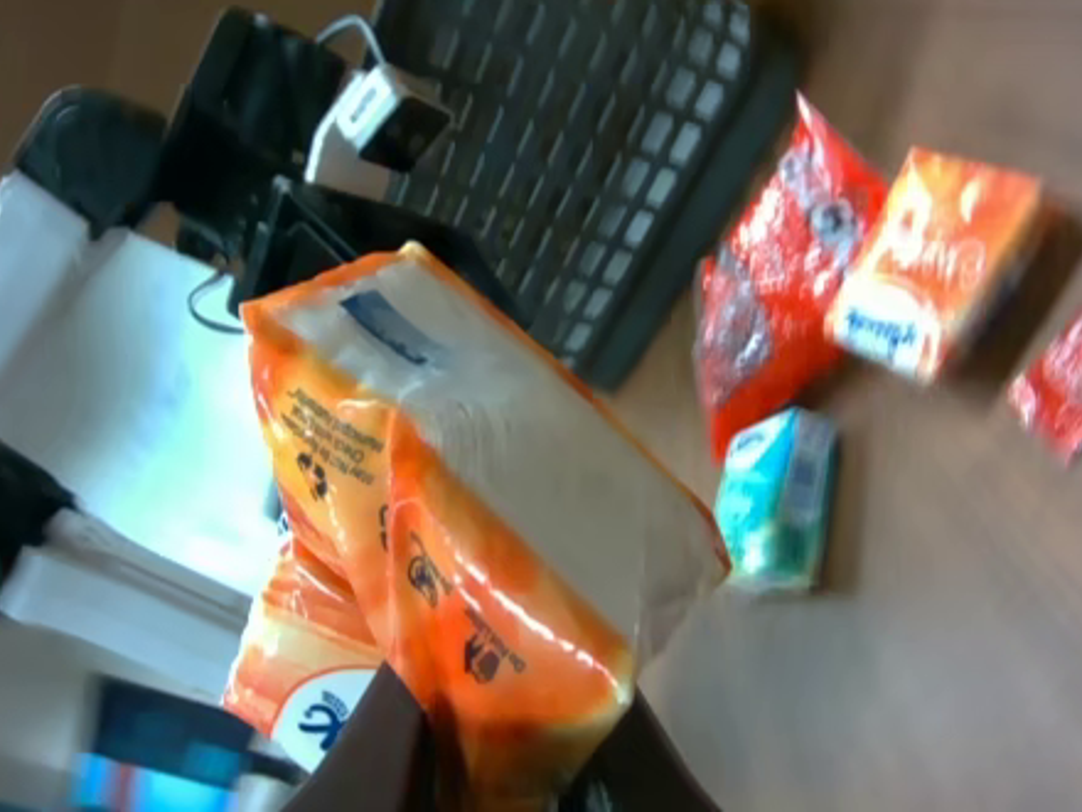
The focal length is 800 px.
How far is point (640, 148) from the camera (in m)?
0.568
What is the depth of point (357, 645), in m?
0.101
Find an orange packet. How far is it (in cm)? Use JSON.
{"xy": [947, 247], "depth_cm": 27.8}
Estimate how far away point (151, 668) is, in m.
0.479
